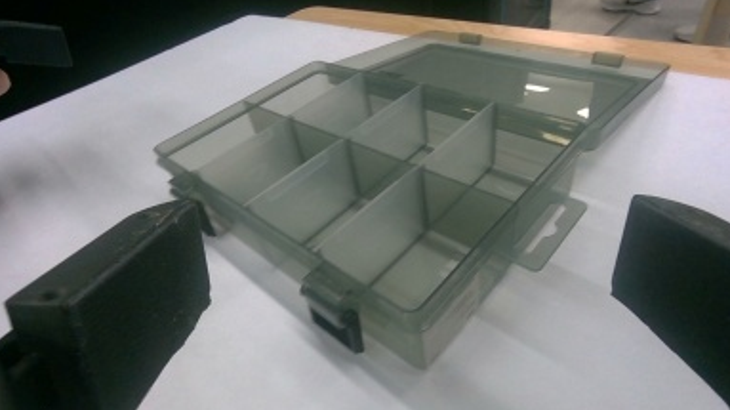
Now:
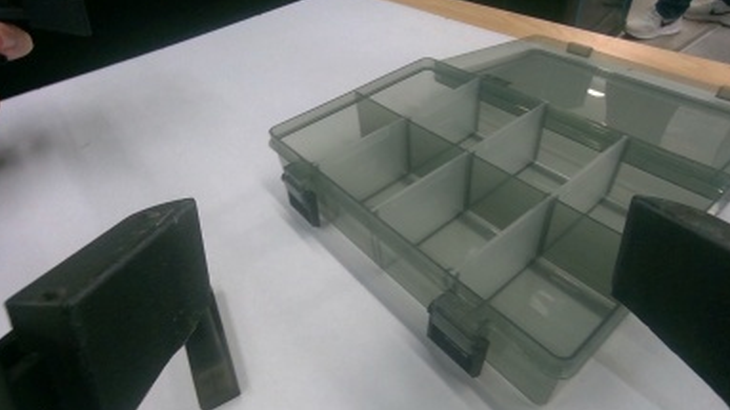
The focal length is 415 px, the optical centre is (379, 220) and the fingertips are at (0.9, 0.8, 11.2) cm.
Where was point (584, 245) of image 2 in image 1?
[470, 213]
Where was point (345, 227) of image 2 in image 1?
[240, 233]
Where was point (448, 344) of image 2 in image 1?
[327, 324]
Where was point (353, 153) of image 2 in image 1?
[237, 158]
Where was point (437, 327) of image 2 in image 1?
[313, 308]
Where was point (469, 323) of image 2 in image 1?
[333, 296]
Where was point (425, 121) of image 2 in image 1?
[311, 118]
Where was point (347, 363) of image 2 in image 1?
[237, 362]
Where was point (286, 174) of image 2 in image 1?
[173, 188]
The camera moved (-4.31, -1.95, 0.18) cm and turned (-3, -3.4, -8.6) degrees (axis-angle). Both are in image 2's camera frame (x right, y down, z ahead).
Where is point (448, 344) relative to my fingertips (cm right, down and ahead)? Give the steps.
In image 1: (327, 324)
Lens distortion: small
With the camera's turn undone = (327, 324) rotated by (3, 3.4, 8.6) degrees = (339, 294)
Shift in x = 339 − 448 = -109 px
Pixels from centre = 339 − 379 = -40 px
Depth = (focal length × move right − pixels from centre × move ahead) ÷ shift = (415 × (-4.31) − (-40) × 0.18) ÷ (-109) = (-1788.65 − (-7.2)) ÷ (-109) = -1781.45 ÷ (-109) = 16.3 cm
Right of the camera = (x − centre x) × depth ÷ focal length = (448 − 379) × 16.3 ÷ 415 = 2.7 cm
Down from the camera = (y − centre y) × depth ÷ focal length = (344 − 220) × 16.3 ÷ 415 = 4.9 cm
Offset = (right, down, depth) − fingertips = (2.7, 4.9, 16.3) − (0.9, 0.8, 11.2) = (1.8, 4.1, 5.1) cm
Between the fingers? no
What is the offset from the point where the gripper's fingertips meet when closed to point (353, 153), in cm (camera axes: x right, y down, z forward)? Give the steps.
In image 1: (237, 158)
Lens distortion: small
With the camera's turn undone = (237, 158) rotated by (3, 3.4, 8.6) degrees = (275, 118)
Shift in x = 275 − 353 = -78 px
Pixels from centre = 275 − 379 = -104 px
Depth = (focal length × move right − pixels from centre × move ahead) ÷ shift = (415 × (-4.31) − (-104) × 0.18) ÷ (-78) = (-1788.65 − (-18.72)) ÷ (-78) = -1769.93 ÷ (-78) = 22.7 cm
Right of the camera = (x − centre x) × depth ÷ focal length = (353 − 379) × 22.7 ÷ 415 = -1.4 cm
Down from the camera = (y − centre y) × depth ÷ focal length = (153 − 220) × 22.7 ÷ 415 = -3.7 cm
Offset = (right, down, depth) − fingertips = (-1.4, -3.7, 22.7) − (0.9, 0.8, 11.2) = (-2.3, -4.5, 11.5) cm
Between the fingers? no
